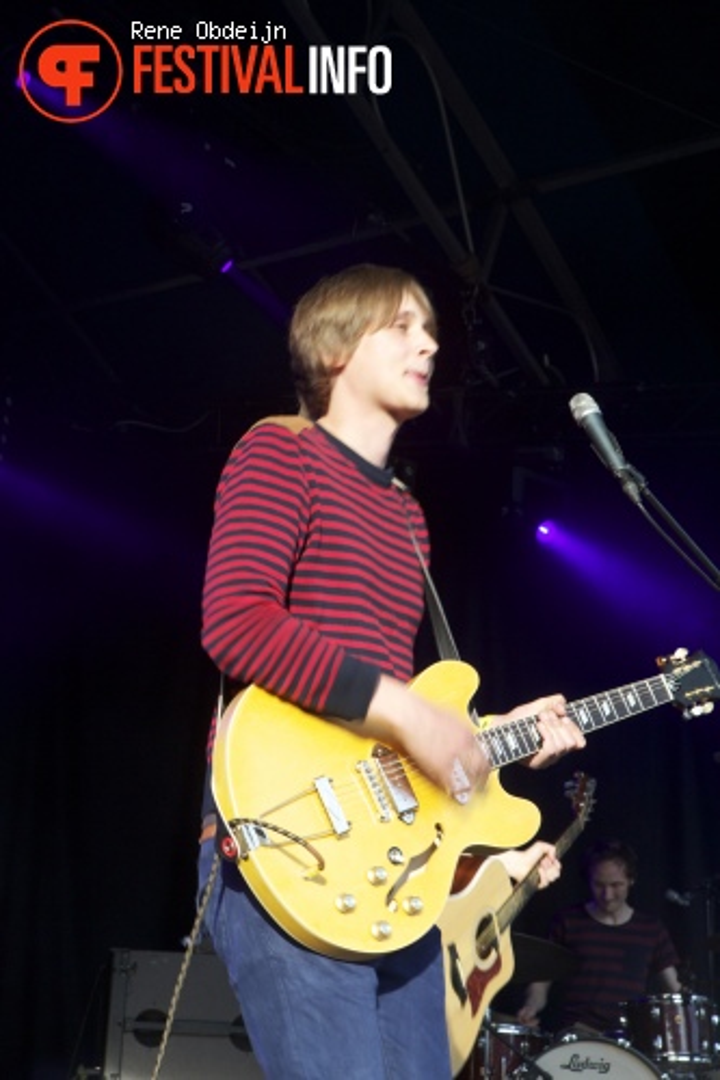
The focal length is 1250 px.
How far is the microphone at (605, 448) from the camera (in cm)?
312.1
